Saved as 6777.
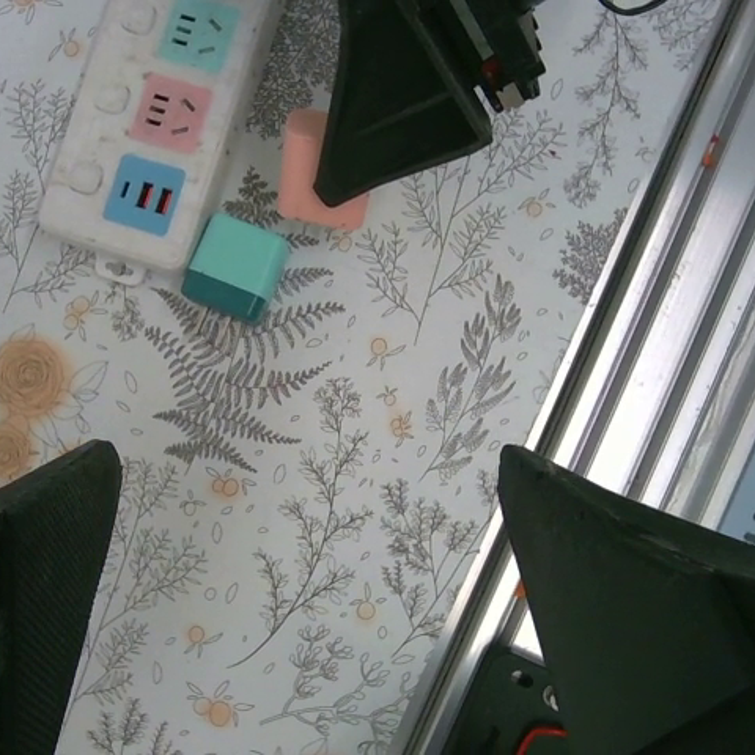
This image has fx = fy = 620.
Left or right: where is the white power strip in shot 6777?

Left

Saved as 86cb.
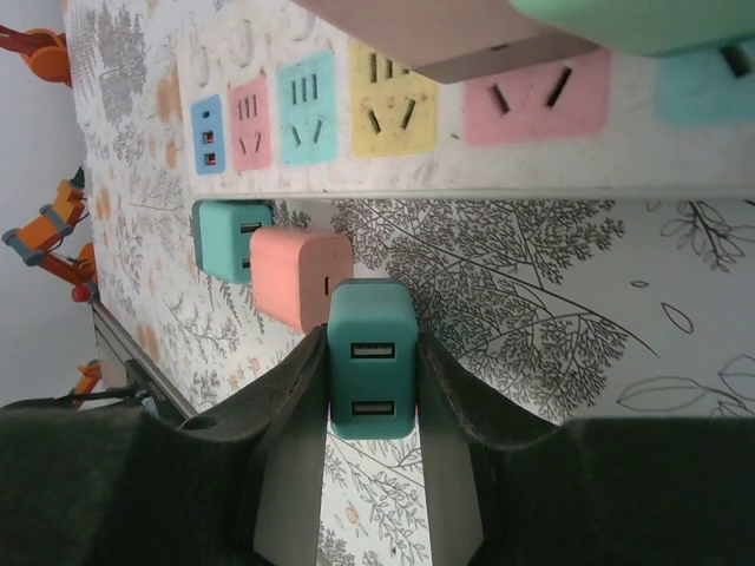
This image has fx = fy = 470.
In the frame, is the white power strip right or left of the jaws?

Right

